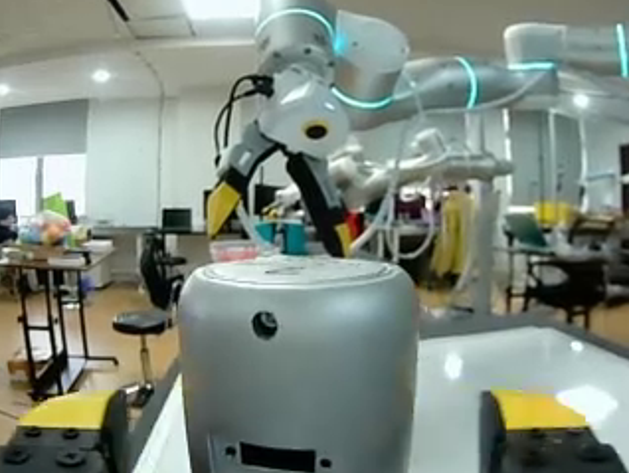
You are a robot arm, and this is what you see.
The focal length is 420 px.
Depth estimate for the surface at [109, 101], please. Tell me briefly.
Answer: It's 4420 millimeters away.
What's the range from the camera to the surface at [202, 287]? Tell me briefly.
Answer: The camera is 73 millimeters from the surface at [202, 287].
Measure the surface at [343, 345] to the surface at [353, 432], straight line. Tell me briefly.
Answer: It's about 17 millimeters.
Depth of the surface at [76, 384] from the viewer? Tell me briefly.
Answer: That's 2000 millimeters.
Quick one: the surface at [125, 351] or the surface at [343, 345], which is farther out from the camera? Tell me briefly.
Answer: I think the surface at [125, 351].
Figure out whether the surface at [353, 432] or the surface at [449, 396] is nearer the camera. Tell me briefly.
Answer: Going with the surface at [353, 432].
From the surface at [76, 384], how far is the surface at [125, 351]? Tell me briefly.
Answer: Somewhere around 693 millimeters.
